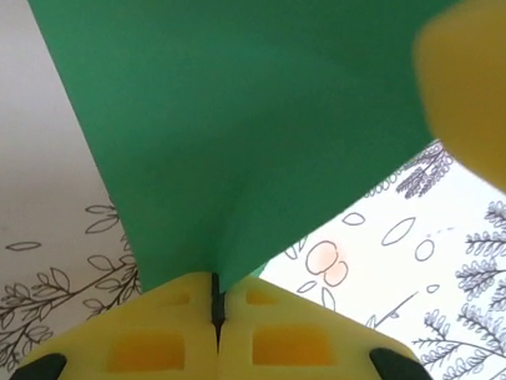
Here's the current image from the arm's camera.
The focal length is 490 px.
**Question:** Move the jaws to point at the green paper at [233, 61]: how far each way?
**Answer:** Right: 3 mm, up: 40 mm

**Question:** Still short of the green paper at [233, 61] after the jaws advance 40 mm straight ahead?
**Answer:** No

